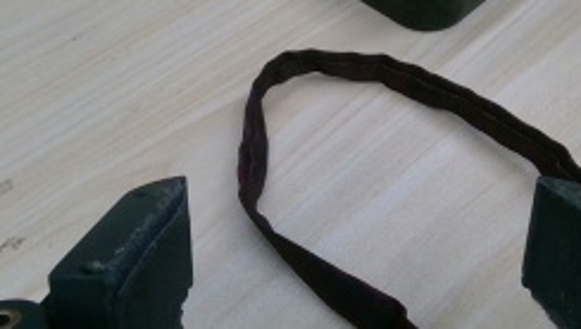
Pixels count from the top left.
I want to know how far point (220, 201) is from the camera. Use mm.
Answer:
187 mm
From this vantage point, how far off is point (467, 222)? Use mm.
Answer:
171 mm
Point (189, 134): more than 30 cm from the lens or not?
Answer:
no
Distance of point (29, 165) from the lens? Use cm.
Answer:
20.7 cm
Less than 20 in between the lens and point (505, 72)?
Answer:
yes
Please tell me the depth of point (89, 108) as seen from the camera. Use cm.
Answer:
22.0 cm
